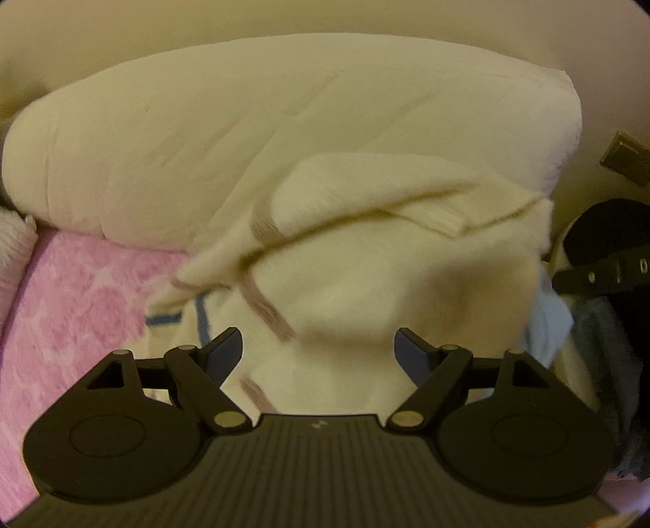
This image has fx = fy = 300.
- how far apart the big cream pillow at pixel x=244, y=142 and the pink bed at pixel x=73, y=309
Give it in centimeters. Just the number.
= 44.7
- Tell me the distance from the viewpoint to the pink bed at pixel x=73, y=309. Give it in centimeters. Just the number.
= 41.3
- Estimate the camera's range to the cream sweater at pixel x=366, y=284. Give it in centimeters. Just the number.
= 20.3
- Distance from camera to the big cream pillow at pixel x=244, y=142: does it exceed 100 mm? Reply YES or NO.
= YES
